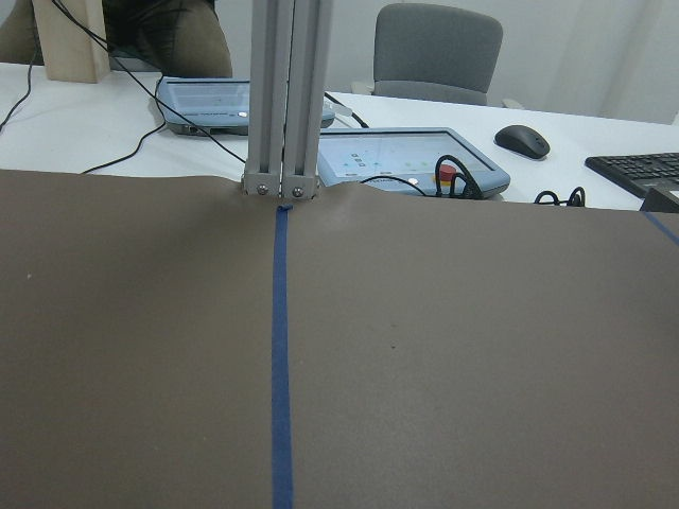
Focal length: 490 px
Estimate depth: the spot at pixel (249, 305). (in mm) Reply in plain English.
From the lens, the spot at pixel (249, 305) is about 344 millimetres away.

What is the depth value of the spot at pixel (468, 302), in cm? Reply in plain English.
The distance between the lens and the spot at pixel (468, 302) is 37.9 centimetres.

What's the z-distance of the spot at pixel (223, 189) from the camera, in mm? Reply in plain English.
The spot at pixel (223, 189) sits 469 millimetres from the camera.

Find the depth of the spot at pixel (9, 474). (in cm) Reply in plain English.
Looking through the camera, the spot at pixel (9, 474) is about 22.9 centimetres away.

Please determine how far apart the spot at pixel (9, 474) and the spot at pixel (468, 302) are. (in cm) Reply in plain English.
The real-world distance between the spot at pixel (9, 474) and the spot at pixel (468, 302) is approximately 30.2 centimetres.

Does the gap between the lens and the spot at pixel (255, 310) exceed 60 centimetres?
no

